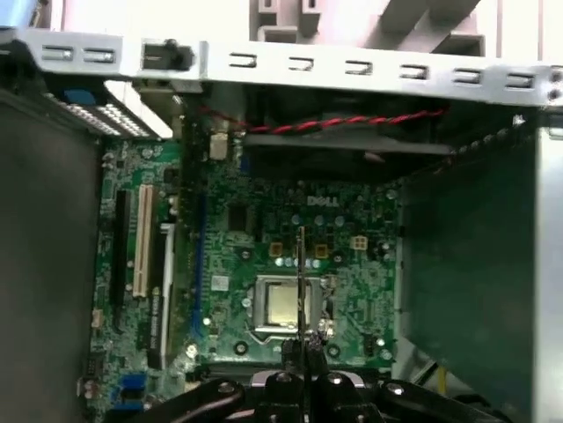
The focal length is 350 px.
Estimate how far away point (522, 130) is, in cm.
16.2
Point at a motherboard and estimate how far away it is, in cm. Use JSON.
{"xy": [196, 291], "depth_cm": 26.8}
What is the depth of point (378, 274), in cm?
28.9
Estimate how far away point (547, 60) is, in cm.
31.9
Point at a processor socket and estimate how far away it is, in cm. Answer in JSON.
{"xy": [274, 313], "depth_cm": 27.9}
